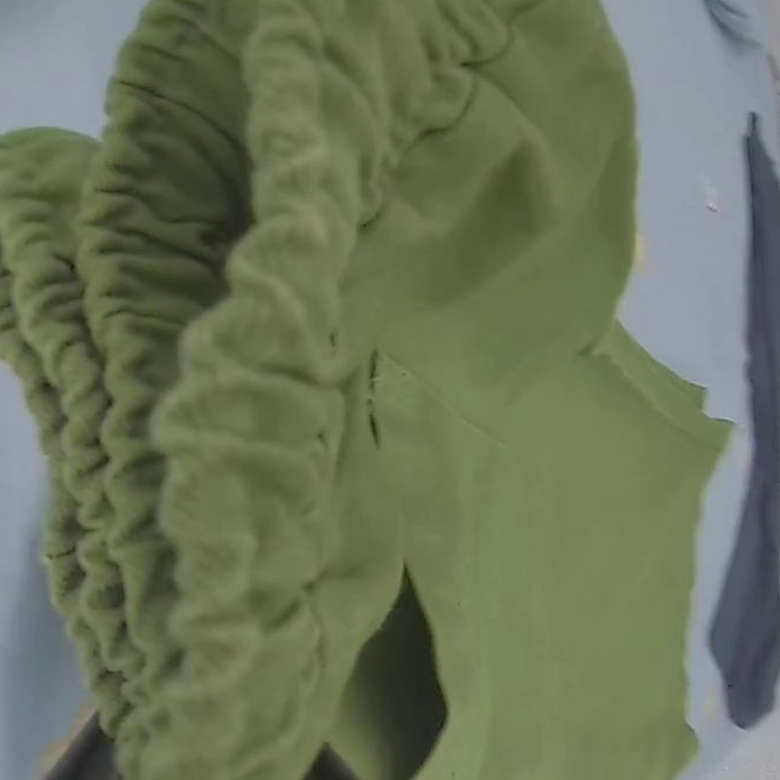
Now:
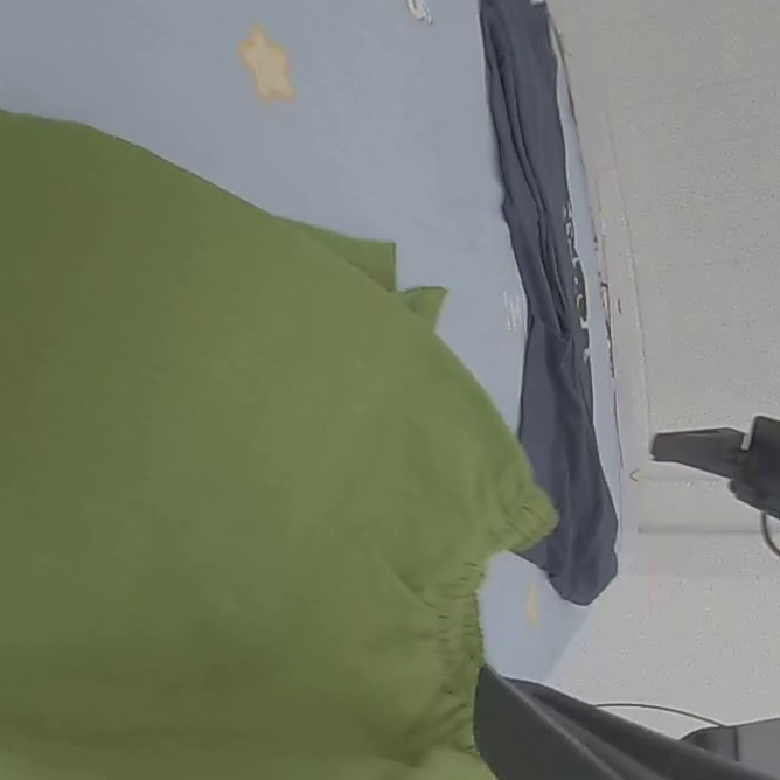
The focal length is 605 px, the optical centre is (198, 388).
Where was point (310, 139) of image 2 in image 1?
[652, 299]
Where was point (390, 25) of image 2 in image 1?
[694, 215]
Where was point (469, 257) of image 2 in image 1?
[722, 404]
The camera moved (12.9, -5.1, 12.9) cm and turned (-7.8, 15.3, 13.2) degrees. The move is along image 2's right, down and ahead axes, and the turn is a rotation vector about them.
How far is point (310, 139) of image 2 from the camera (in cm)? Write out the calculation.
In image 1: (652, 299)
Lens distortion: too large to triangulate
Estimated depth: about 27.5 cm
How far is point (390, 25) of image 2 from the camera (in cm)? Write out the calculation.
In image 1: (694, 215)
Lens distortion: too large to triangulate
Estimated depth: about 35.6 cm
